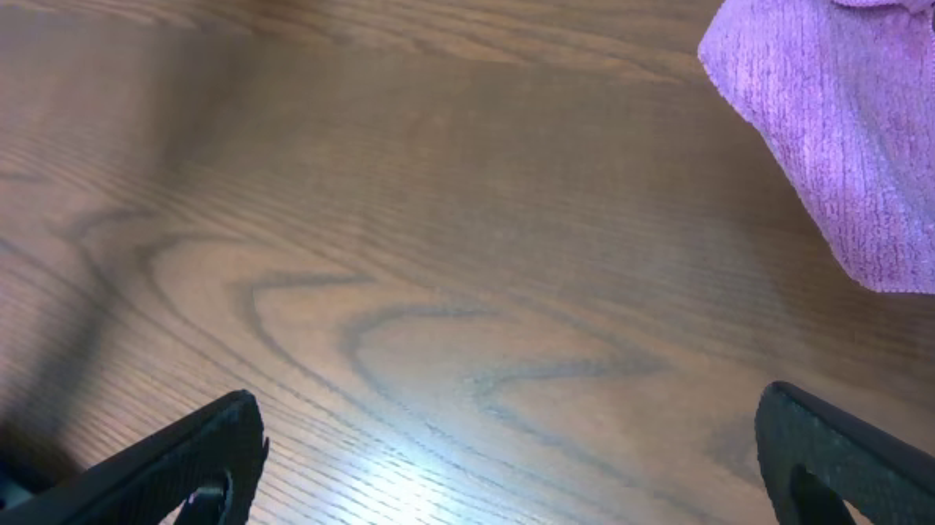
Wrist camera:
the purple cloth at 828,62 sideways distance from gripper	right 6in
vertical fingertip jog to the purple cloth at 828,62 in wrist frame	up 2in
